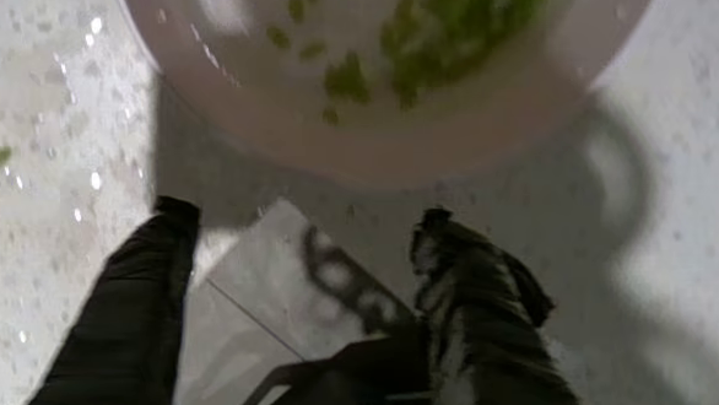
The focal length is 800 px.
Q: How far into the scene is the spot at pixel (x=257, y=100), counting from the camera? (Unit: inches) Answer in a sentence.
A: It's 9.4 inches away.
Q: Distance of the bowl seen at (x=414, y=128) from camera < 20 inches? Return a boolean.
A: true
Q: Not the pixel distance, the real one: how far is the spot at pixel (x=318, y=263) from the bowl seen at (x=414, y=128)? (Unit: inches) Answer in a sentence.
A: I get 2.0 inches.
Q: Please determine how far apart the spot at pixel (x=718, y=119) and the spot at pixel (x=232, y=247) are. (Unit: inches) Answer in a sentence.
A: I'd say 5.7 inches.
Q: how far away is the spot at pixel (x=48, y=55) from the camera in this shot
(Unit: inches) Answer in a sentence.
A: The camera is 9.1 inches from the spot at pixel (x=48, y=55).
